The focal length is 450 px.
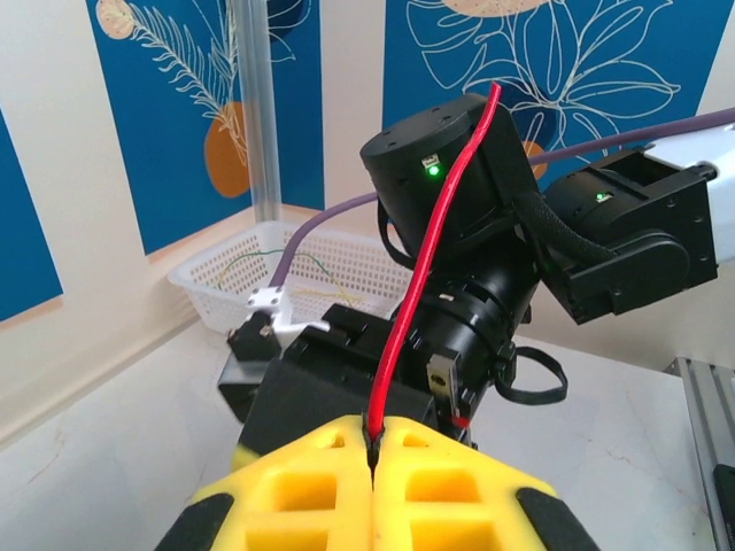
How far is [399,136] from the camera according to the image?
203 mm

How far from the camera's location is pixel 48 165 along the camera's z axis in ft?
1.667

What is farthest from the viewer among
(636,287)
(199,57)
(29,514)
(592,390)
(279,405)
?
(199,57)

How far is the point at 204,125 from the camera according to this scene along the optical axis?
706mm

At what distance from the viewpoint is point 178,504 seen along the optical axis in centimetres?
44.3

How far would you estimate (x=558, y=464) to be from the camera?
1.616 ft

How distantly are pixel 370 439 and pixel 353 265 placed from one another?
0.714 meters

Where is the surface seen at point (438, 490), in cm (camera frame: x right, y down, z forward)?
(1.1, 3.5, 7.3)

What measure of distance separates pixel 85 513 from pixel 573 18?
77.1 cm

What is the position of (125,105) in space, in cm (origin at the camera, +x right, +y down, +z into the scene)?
(-31.3, -21.9, 57.7)

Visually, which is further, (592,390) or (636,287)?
(592,390)

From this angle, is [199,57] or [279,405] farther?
[199,57]

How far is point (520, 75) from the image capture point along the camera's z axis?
0.606 meters

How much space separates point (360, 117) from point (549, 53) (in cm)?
29.3

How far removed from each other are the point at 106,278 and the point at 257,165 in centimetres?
33.5

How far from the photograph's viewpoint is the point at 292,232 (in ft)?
2.723

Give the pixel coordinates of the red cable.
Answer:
[428, 246]

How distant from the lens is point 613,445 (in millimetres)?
514
